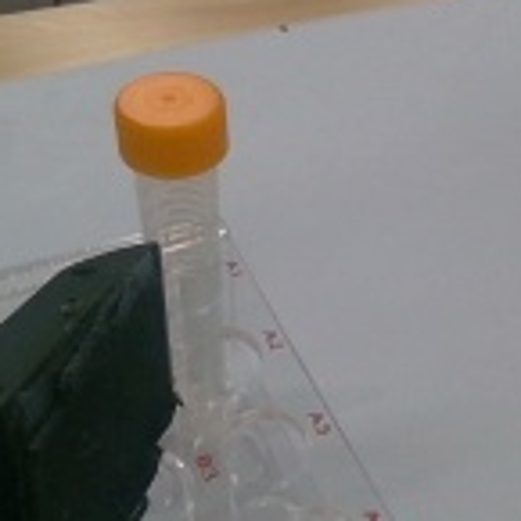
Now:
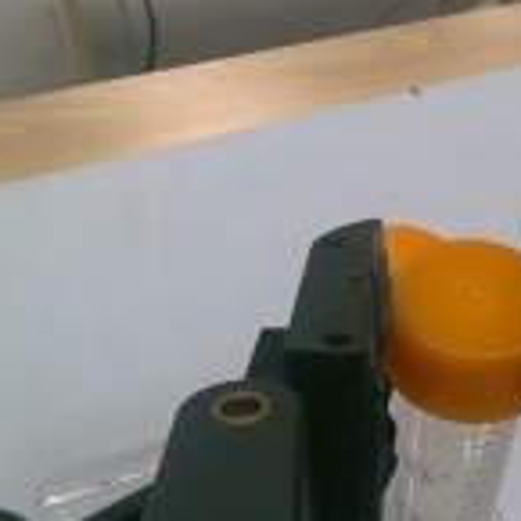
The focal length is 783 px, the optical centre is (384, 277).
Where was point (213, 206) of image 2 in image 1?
[84, 125]
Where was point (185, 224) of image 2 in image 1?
[55, 141]
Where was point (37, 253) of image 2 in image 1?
out of view
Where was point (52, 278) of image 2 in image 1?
out of view
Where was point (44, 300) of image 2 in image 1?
out of view
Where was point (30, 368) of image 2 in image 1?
out of view
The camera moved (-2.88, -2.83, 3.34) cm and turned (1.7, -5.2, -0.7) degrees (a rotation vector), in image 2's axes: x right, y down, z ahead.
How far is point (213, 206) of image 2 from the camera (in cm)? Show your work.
In image 1: (84, 125)
Lens distortion: small
Without the rotation = (84, 125) rotated by (-1.7, 5.2, 0.7) degrees = (166, 150)
Shift in y = 150 - 206 = -56 px
Pixels from centre = 150 - 277 = -127 px
Depth = (focal length * move down - pixels from centre * move ahead) / shift = (783 * (-2.83) - (-127) * 3.34) / (-56) = (-2215.89 - (-424.18)) / (-56) = -1791.71 / (-56) = 32.0 cm
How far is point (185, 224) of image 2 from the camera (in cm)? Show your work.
In image 1: (55, 141)
Lens distortion: small
Without the rotation = (55, 141) rotated by (-1.7, 5.2, 0.7) degrees = (139, 165)
Shift in y = 165 - 224 = -59 px
Pixels from centre = 165 - 277 = -112 px
Depth = (focal length * move down - pixels from centre * move ahead) / shift = (783 * (-2.83) - (-112) * 3.34) / (-59) = (-2215.89 - (-374.08)) / (-59) = -1841.81 / (-59) = 31.2 cm
